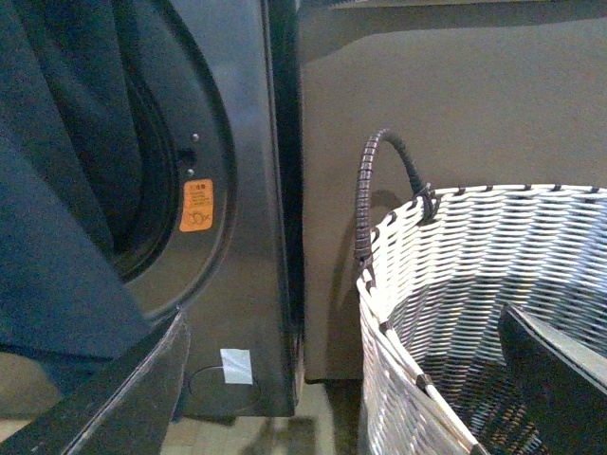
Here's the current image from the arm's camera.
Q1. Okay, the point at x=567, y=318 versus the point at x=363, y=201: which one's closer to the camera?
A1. The point at x=363, y=201

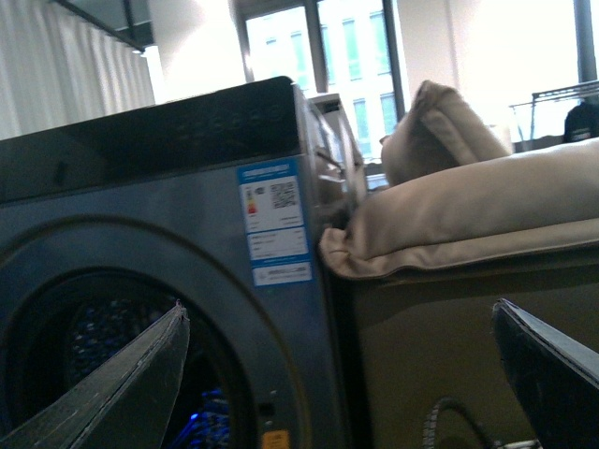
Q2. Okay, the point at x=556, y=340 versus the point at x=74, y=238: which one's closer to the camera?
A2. The point at x=556, y=340

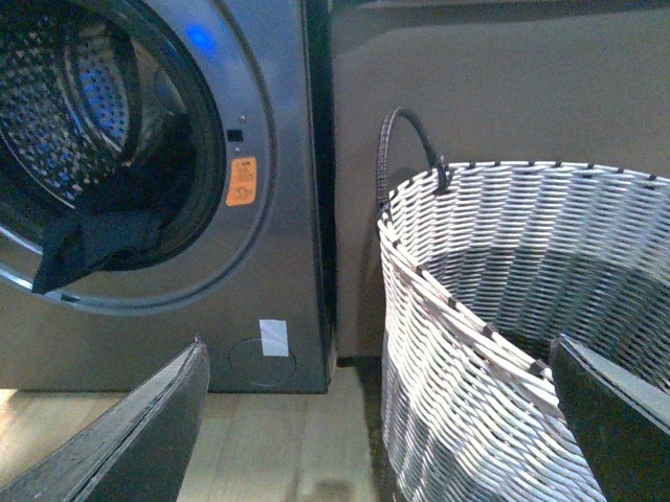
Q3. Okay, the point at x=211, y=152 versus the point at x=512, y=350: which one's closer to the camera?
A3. The point at x=512, y=350

